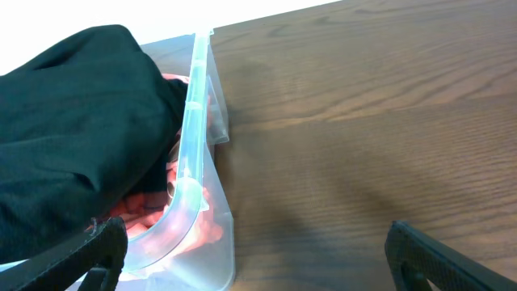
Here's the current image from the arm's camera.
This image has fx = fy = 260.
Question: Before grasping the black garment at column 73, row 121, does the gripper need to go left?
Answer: Yep.

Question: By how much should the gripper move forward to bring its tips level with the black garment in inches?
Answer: 3.4 inches.

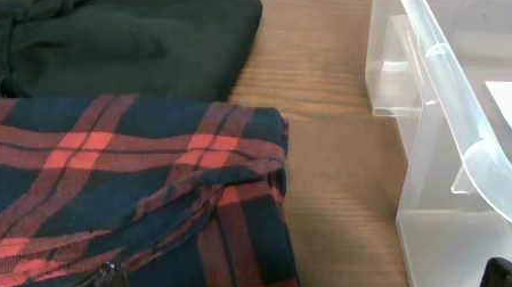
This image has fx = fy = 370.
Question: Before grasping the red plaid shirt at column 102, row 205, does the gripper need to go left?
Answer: Yep.

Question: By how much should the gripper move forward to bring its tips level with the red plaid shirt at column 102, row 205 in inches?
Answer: 3.7 inches.

